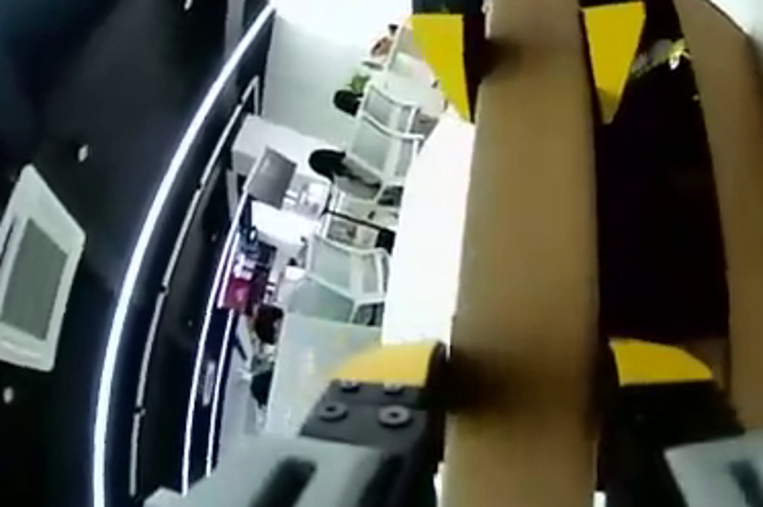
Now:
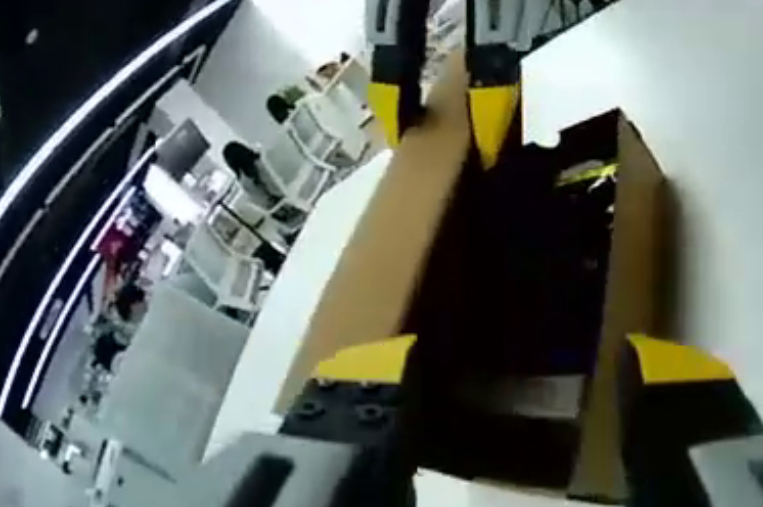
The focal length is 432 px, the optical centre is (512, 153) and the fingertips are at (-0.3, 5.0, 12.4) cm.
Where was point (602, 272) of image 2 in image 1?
[711, 186]
